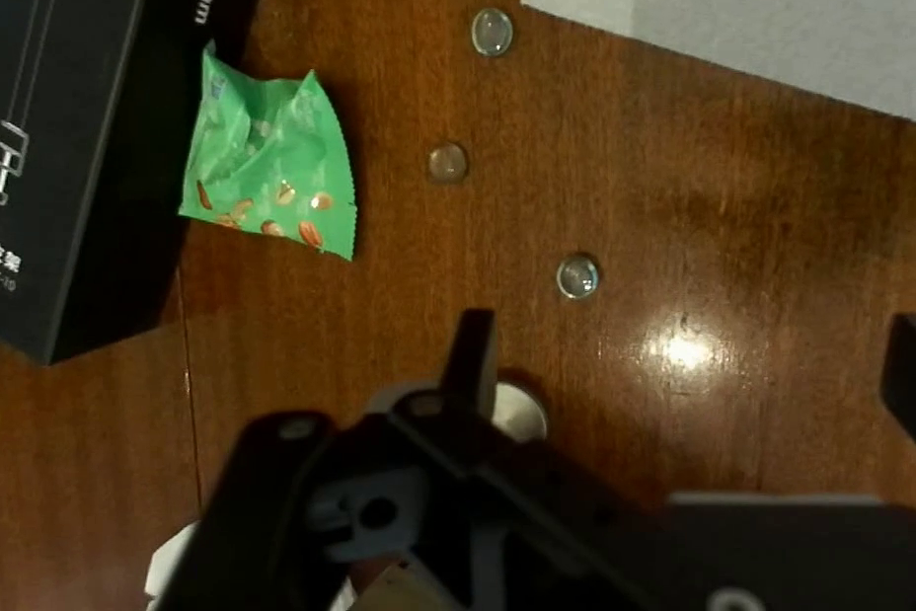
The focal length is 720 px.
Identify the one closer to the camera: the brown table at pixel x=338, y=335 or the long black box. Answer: the long black box
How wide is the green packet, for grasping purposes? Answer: 7.7cm
